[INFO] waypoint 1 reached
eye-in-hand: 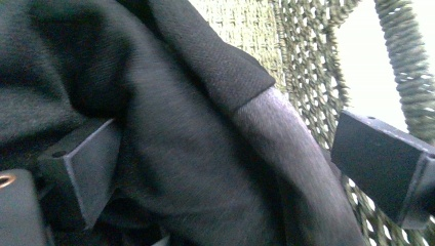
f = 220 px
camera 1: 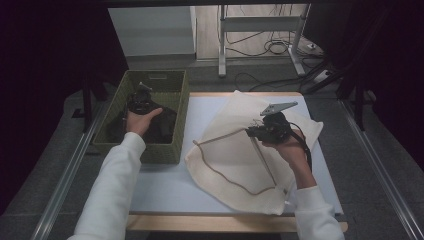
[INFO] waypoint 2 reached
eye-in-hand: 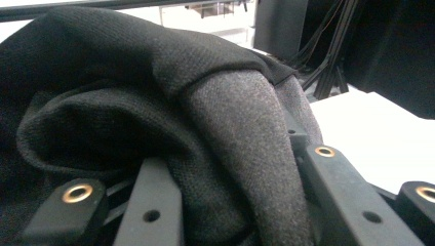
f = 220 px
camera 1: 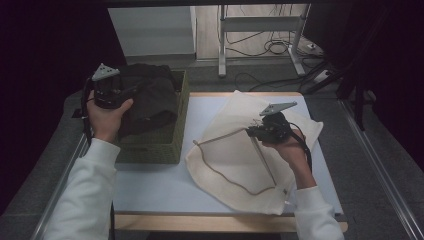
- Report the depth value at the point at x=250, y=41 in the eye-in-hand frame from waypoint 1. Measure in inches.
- approx. 8.3 inches
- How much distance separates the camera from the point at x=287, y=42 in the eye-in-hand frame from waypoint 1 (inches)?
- approx. 8.2 inches
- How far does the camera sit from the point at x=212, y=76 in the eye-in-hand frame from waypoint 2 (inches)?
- approx. 2.6 inches
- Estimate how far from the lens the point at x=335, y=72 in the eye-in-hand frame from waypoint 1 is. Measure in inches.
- approx. 6.1 inches
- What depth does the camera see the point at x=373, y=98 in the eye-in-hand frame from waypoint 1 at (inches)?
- approx. 8.8 inches
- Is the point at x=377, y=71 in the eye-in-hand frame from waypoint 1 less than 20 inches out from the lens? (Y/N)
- Y
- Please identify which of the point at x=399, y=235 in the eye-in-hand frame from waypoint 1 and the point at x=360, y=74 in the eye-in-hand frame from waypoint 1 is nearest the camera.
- the point at x=399, y=235 in the eye-in-hand frame from waypoint 1
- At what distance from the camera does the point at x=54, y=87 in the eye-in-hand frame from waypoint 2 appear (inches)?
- approx. 3.4 inches
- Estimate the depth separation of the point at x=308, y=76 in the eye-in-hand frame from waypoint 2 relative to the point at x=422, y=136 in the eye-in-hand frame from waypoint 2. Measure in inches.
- approx. 47.6 inches
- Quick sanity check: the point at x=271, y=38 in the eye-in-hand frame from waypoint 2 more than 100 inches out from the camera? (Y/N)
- N
